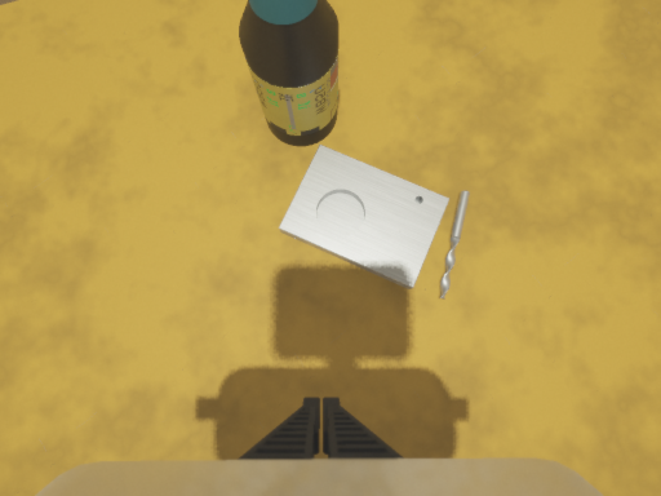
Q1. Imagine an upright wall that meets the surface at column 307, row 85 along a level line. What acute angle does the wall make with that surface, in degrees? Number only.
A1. 0

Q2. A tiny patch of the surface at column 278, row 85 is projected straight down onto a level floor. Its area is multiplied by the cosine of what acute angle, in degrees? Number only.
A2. 90

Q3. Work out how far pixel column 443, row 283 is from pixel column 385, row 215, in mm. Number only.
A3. 54

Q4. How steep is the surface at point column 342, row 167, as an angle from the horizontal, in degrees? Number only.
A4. 0

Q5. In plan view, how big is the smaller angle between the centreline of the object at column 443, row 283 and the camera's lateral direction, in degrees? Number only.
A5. 75

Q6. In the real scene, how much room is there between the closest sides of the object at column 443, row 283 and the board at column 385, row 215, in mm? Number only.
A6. 7

